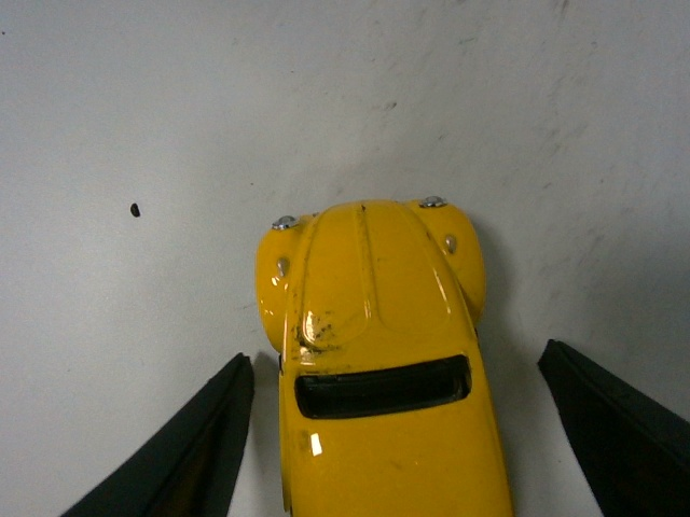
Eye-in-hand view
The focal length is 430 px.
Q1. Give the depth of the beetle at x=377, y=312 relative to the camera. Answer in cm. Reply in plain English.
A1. From the viewpoint of this photo, the beetle at x=377, y=312 is 8.2 cm away.

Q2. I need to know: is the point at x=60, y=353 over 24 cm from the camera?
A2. nope

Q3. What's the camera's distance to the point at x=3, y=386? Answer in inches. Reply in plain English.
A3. The distance between the lens and the point at x=3, y=386 is 4.3 in.

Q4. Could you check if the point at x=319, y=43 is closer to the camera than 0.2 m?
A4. yep

